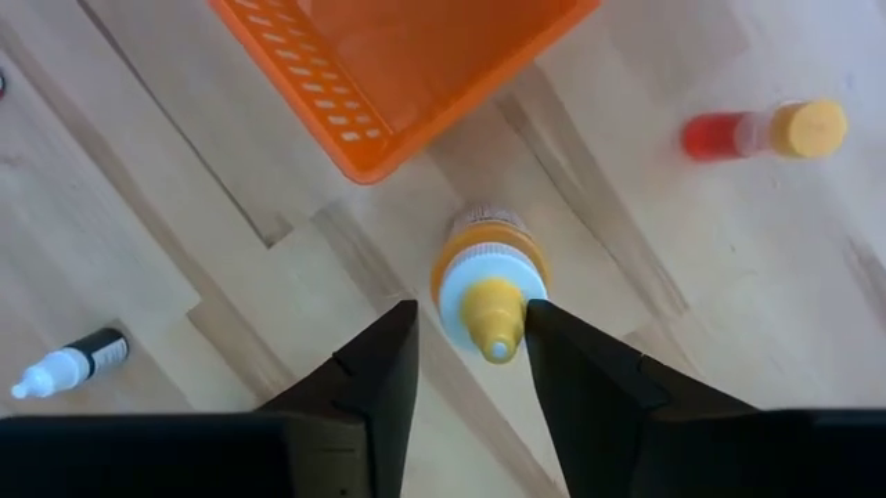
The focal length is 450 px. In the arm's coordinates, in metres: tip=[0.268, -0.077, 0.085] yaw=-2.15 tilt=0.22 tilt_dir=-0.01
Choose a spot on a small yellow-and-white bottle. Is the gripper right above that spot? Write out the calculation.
Small yellow-and-white bottle: pixel (490, 269)
Where the gripper would land: (485, 324)
Error right in the picture: about 0.000 m
Error up in the picture: about 0.012 m
Picture right, in the arm's axes = (cos(yaw), sin(yaw)) = (cos(-2.15), sin(-2.15)) = (-0.547, -0.837)
Picture up, in the arm's axes = (-sin(yaw), cos(yaw)) = (0.837, -0.547)
Move = error right * picture right + error up * picture up = 0.000 * (-0.547, -0.837) + 0.012 * (0.837, -0.547) = (0.010, -0.007) m
New position = tip + move = (0.268, -0.077) + (0.010, -0.007) = (0.278, -0.084) m
Length of the move = sqrt(0.010^2 + (-0.007)^2) = 0.012 m
Lined up (within 0.02 m)? 0.012 < 0.02, so yes
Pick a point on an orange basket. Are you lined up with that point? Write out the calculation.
Orange basket: pixel (382, 67)
Where the gripper would land: (485, 324)
Error right in the picture: about -0.048 m
Error up in the picture: about 0.080 m
Picture right, in the arm's axes = (cos(yaw), sin(yaw)) = (cos(-2.15), sin(-2.15)) = (-0.547, -0.837)
Picture up, in the arm's axes = (-sin(yaw), cos(yaw)) = (0.837, -0.547)
Move = error right * picture right + error up * picture up = -0.048 * (-0.547, -0.837) + 0.080 * (0.837, -0.547) = (0.093, -0.004) m
New position = tip + move = (0.268, -0.077) + (0.093, -0.004) = (0.361, -0.081) m
Length of the move = sqrt(0.093^2 + (-0.004)^2) = 0.093 m
Lined up (within 0.02 m)? 0.093 >= 0.02, so no
